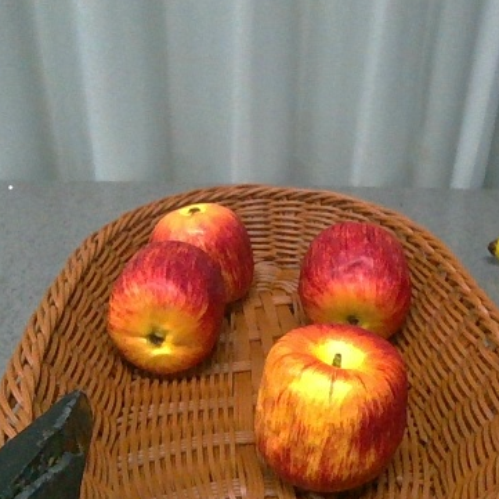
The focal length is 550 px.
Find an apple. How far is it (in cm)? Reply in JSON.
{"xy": [329, 407], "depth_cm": 22.0}
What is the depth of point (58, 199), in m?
0.596
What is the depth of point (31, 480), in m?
0.077
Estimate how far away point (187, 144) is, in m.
0.670
